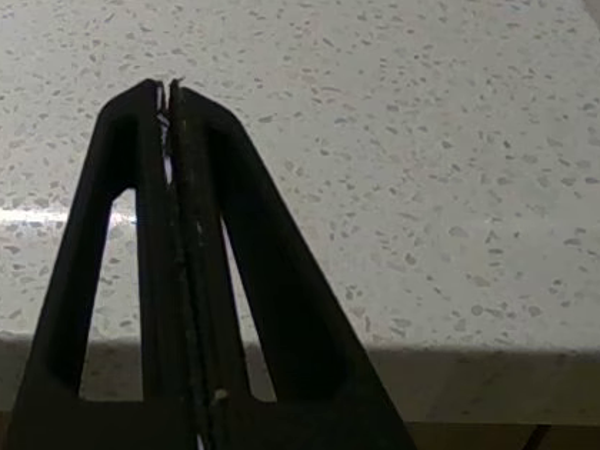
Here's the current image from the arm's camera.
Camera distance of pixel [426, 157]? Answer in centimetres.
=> Maybe 30.2cm.
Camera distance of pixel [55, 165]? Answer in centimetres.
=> Maybe 27.6cm.
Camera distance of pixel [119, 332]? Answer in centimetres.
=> Maybe 22.2cm.
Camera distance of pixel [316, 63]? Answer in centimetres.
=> Maybe 32.7cm.
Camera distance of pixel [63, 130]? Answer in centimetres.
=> Maybe 28.7cm.
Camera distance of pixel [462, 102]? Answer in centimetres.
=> Maybe 32.3cm.
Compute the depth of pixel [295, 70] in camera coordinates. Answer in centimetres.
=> Depth: 32.3cm.
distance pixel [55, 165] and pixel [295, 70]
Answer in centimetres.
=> The distance is about 9.4cm.
